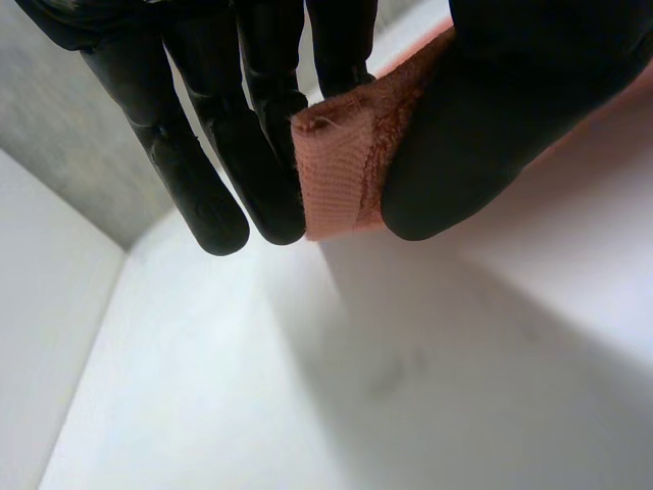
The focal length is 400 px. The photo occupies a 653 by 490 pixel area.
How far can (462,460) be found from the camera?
0.400 ft

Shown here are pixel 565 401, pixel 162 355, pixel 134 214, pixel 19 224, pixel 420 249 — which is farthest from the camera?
pixel 134 214

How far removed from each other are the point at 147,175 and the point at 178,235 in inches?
7.00

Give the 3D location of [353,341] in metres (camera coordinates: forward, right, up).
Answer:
(0.185, 0.012, -0.043)

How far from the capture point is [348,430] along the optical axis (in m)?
0.154

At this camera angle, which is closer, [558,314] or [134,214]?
[558,314]

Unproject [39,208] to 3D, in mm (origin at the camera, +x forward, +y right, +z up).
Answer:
(535, -388, 53)

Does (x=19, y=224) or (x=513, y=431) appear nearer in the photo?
(x=513, y=431)

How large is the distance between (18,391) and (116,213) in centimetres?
37.3

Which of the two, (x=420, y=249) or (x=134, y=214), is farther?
(x=134, y=214)

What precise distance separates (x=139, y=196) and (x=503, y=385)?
25.27 inches

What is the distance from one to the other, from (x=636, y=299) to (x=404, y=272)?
93 mm

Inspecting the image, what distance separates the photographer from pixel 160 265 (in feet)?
1.544

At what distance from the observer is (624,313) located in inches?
4.85

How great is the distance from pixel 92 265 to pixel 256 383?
445 millimetres

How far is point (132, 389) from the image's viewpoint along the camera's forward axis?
0.295 metres

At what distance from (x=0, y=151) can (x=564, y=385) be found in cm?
70.4

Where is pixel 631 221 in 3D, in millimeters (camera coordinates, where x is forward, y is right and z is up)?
(143, 109, 10)

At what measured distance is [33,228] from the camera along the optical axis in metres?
0.494

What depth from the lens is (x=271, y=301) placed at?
0.838 feet

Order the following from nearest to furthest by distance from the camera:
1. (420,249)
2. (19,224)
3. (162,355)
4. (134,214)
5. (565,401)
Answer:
(565,401) < (420,249) < (162,355) < (19,224) < (134,214)

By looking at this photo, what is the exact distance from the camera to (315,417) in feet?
0.550

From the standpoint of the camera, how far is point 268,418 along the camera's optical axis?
0.185 metres
